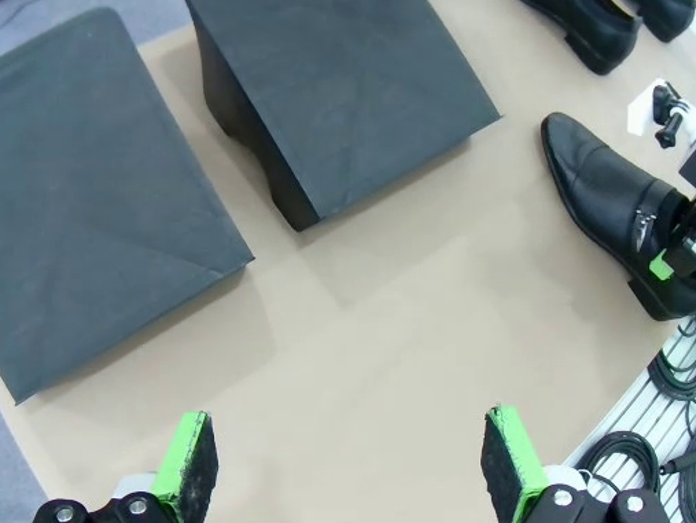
Weighing pixel (14, 203) against pixel (260, 420) for camera distance, the nearer is pixel (14, 203).
Weighing pixel (135, 62) against pixel (519, 346) for camera distance, the nearer is pixel (135, 62).
Weighing pixel (577, 29) against pixel (37, 404) for camera distance, the nearer is pixel (37, 404).
Pixel (151, 295) appears at a camera distance of 0.34 m.
As the crow flies, pixel (260, 420) to pixel (14, 203) is 0.26 m.
